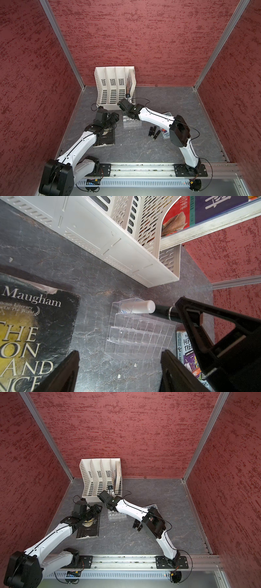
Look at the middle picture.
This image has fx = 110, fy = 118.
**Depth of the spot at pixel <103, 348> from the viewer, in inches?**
8.2 in.

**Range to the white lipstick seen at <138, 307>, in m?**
0.179 m.

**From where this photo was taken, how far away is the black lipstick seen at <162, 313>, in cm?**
17.7 cm.

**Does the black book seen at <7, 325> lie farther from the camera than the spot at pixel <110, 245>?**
No.

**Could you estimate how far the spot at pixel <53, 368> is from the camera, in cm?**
13.5 cm.

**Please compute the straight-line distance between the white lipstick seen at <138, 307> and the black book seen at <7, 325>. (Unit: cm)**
16.6 cm.

